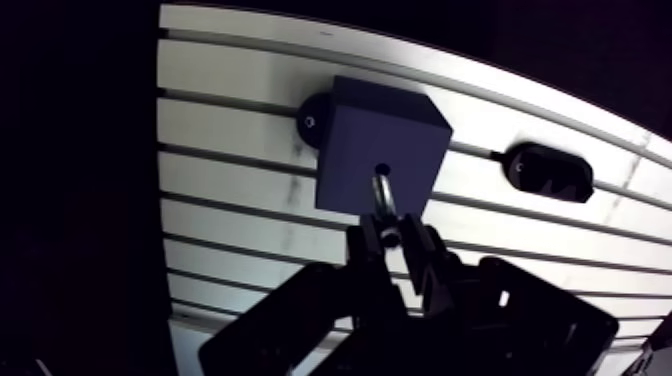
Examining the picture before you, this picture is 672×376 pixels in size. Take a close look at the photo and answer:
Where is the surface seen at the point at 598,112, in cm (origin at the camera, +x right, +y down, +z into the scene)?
(25.5, -7.3, 28.0)

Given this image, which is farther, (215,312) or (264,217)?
(215,312)

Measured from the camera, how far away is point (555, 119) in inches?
11.53

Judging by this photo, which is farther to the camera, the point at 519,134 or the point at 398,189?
the point at 519,134

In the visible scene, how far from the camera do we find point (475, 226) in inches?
13.75

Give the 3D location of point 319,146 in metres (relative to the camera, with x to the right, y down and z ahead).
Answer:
(-0.002, -0.035, 0.293)

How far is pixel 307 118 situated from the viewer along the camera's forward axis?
28.6 cm

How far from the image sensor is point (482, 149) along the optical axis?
31.4cm

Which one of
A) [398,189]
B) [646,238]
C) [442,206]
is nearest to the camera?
[398,189]

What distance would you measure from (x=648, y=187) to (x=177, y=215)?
0.511 m

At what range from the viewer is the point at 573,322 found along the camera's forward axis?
0.308ft

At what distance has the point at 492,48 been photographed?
0.264m

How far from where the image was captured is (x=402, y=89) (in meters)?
0.283

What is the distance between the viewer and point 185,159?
0.321 meters

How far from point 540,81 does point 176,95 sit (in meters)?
0.304

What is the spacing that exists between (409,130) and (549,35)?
6.36 inches

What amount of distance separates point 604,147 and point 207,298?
1.485ft

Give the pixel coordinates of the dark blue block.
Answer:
(381, 140)
